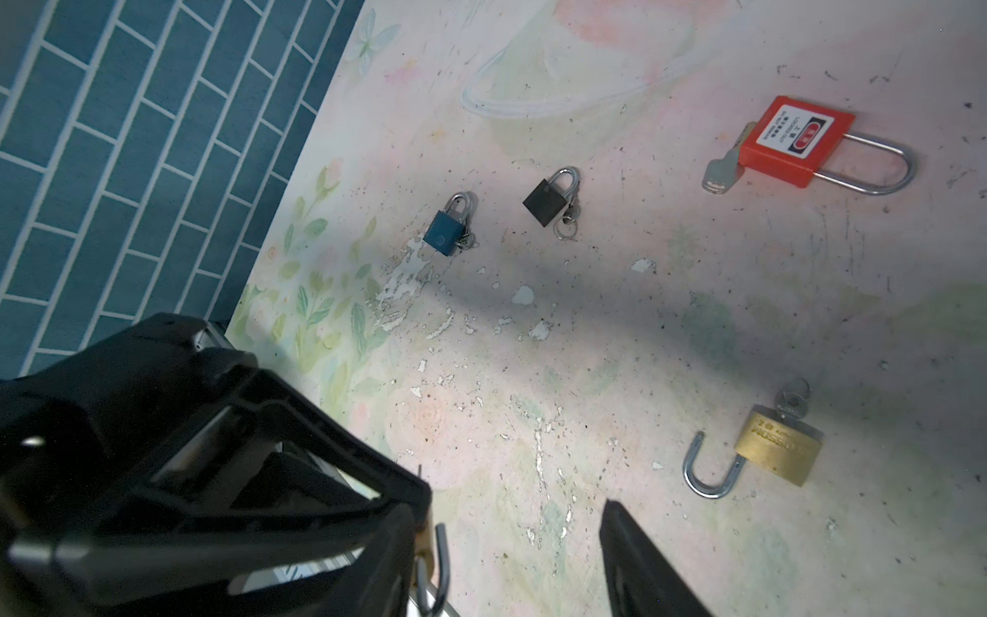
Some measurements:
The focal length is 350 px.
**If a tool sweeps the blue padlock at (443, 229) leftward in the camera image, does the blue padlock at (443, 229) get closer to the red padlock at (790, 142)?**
No

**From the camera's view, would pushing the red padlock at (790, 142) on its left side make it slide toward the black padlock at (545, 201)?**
No

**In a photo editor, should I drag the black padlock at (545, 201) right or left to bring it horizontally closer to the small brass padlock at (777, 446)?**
Right

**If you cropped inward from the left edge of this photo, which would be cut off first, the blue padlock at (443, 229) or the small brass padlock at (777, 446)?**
The blue padlock

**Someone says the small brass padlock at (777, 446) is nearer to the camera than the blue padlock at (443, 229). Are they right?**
Yes

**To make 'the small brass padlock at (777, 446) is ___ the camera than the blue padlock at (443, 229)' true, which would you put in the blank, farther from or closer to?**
Closer to

